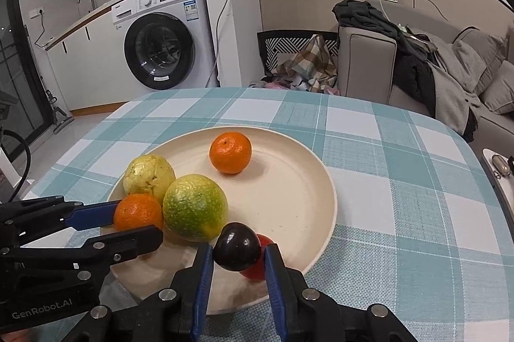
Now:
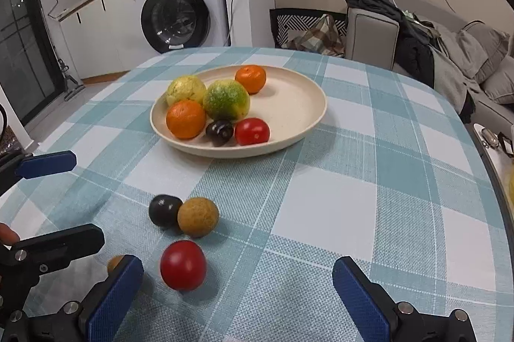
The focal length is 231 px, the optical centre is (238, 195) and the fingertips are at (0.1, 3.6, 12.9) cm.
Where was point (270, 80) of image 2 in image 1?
[257, 150]
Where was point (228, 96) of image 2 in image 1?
[193, 212]
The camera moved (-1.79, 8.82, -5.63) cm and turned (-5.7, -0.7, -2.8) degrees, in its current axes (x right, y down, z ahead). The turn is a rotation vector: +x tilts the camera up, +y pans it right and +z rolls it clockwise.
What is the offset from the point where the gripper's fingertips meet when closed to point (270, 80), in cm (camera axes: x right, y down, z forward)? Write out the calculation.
Match in image 1: (257, 150)
Lens distortion: too large to triangulate
Estimated depth ≈ 29.1 cm
Right of the camera ≈ 4.5 cm
Down from the camera ≈ -16.0 cm
Offset = (right, down, depth) - fingertips = (4.5, -16.0, 29.1) - (0.1, 3.6, 12.9) = (4.4, -19.6, 16.2) cm
Between the fingers? no
